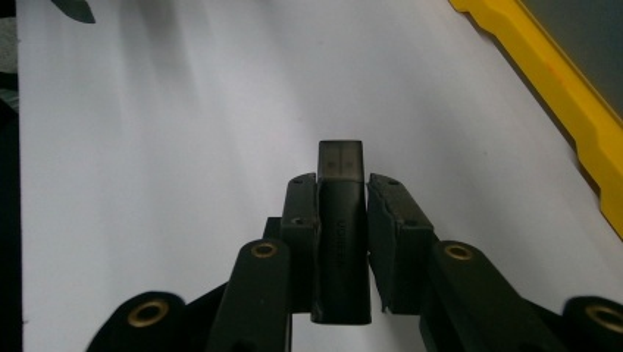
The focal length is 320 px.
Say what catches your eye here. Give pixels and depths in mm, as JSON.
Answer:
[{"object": "small black block", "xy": [340, 235], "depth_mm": 90}]

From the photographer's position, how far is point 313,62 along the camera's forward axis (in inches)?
8.14

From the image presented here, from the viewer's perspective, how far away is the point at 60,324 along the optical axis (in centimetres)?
16.3

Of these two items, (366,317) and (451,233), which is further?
(451,233)

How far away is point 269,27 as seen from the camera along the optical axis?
0.728 feet

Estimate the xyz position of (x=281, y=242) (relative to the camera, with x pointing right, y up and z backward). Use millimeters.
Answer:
(-6, -14, -69)

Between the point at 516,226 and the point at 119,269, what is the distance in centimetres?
20.7

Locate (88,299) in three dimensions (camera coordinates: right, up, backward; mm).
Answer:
(-116, -65, -166)

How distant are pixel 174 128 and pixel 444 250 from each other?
181 millimetres

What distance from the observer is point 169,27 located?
0.23 m

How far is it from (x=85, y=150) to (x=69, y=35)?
0.10m

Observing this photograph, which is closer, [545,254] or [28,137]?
[545,254]

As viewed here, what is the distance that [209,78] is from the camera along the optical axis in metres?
0.21

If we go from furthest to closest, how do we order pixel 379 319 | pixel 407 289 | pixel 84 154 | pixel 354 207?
pixel 84 154 → pixel 379 319 → pixel 354 207 → pixel 407 289

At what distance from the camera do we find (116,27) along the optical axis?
237 millimetres

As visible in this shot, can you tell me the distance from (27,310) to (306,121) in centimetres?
18.1

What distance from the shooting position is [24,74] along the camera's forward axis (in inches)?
8.89

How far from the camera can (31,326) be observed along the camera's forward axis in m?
0.16
